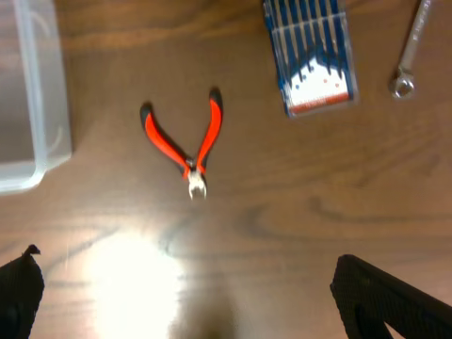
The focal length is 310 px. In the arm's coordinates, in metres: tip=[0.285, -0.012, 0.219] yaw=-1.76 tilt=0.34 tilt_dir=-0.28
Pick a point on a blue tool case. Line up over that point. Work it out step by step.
Blue tool case: pixel (305, 22)
Where the gripper would land: (178, 182)
Gap right in the image ~ 0.125 m
Gap up in the image ~ 0.164 m
Image right, in the arm's axes = (cos(yaw), sin(yaw)) = (cos(-1.76), sin(-1.76)) = (-0.188, -0.982)
Image up, in the arm's axes = (-sin(yaw), cos(yaw)) = (0.982, -0.188)
Move = gap right * image right + gap up * image up = 0.125 * (-0.188, -0.982) + 0.164 * (0.982, -0.188) = (0.138, -0.154) m
Goal = tip + move = (0.285, -0.012) + (0.138, -0.154) = (0.423, -0.166) m
Length of the move = sqrt(0.138**2 + (-0.154)**2) = 0.207 m
Lined up already (within 0.02 m)? 0.207 >= 0.02, so no
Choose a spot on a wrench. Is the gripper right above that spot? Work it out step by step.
Wrench: pixel (401, 85)
Where the gripper would land: (178, 182)
Gap right in the image ~ 0.231 m
Gap up in the image ~ 0.104 m
Image right, in the arm's axes = (cos(yaw), sin(yaw)) = (cos(-1.76), sin(-1.76)) = (-0.188, -0.982)
Image up, in the arm's axes = (-sin(yaw), cos(yaw)) = (0.982, -0.188)
Move = gap right * image right + gap up * image up = 0.231 * (-0.188, -0.982) + 0.104 * (0.982, -0.188) = (0.059, -0.246) m
Goal = tip + move = (0.285, -0.012) + (0.059, -0.246) = (0.344, -0.258) m
Length of the move = sqrt(0.059**2 + (-0.246)**2) = 0.253 m
Lined up (within 0.02 m)? 0.253 >= 0.02, so no
